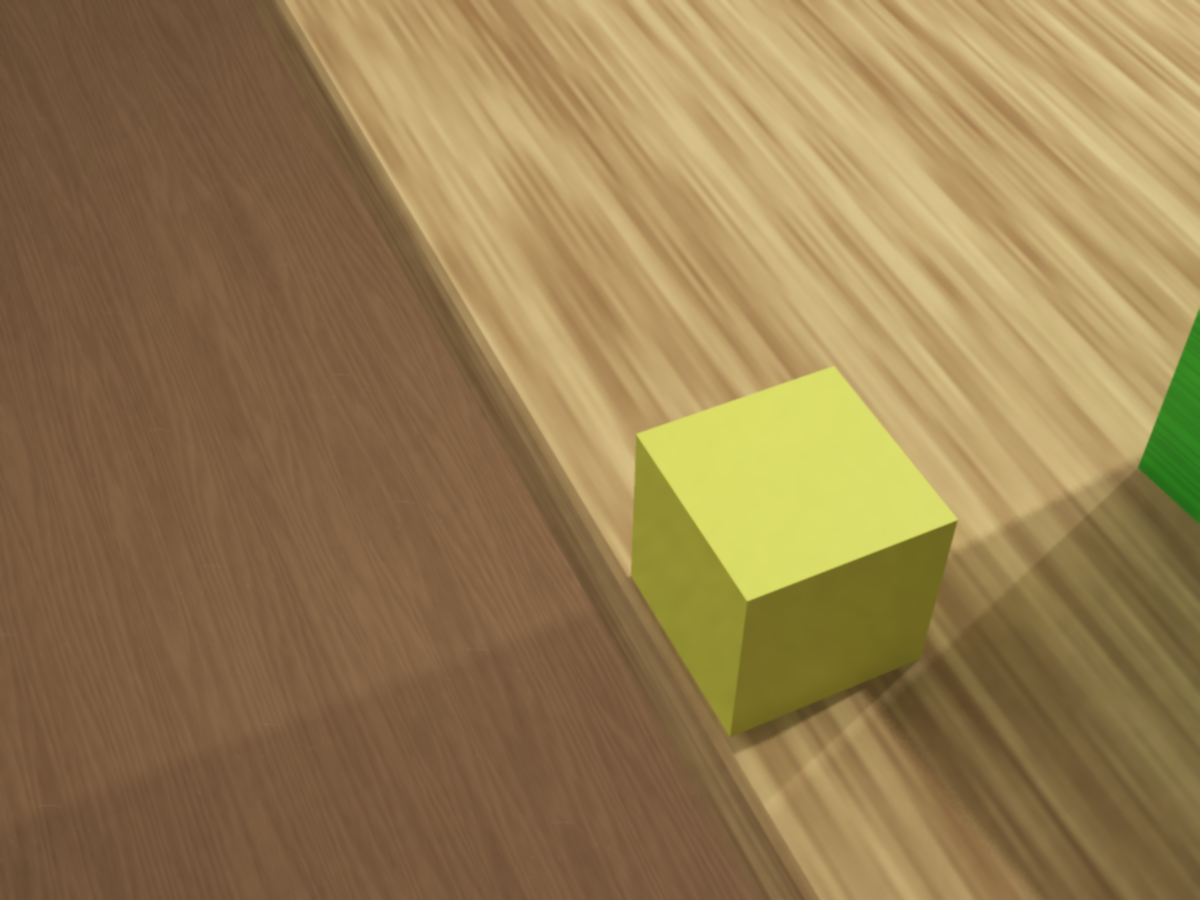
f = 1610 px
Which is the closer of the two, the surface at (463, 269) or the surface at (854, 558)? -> Closer: the surface at (854, 558)
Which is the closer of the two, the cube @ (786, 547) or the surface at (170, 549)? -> Closer: the cube @ (786, 547)
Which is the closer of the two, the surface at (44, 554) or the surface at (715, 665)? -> Closer: the surface at (715, 665)
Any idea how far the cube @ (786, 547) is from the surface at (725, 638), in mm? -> Straight line: 24mm.
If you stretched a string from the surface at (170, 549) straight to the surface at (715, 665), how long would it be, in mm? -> ~1237mm
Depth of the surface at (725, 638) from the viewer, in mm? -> The camera is 324mm from the surface at (725, 638).
